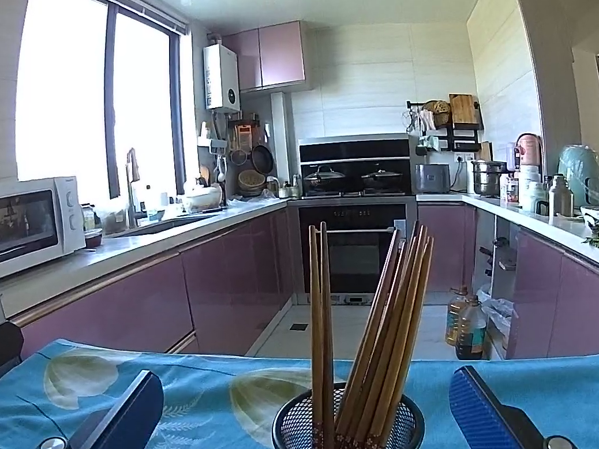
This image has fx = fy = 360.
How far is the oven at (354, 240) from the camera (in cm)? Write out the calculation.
Real size ≈ 77.3 cm
Opposite edges: (353, 198), (357, 304)
Apparent size = √((357 - 353)² + (304 - 198)²) = 106 px
Depth = focal length · real size / apparent size = 360 · 77.3 / 106 = 262.5 cm
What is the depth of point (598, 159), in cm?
114.7
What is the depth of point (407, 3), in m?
2.018
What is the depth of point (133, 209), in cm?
159.7
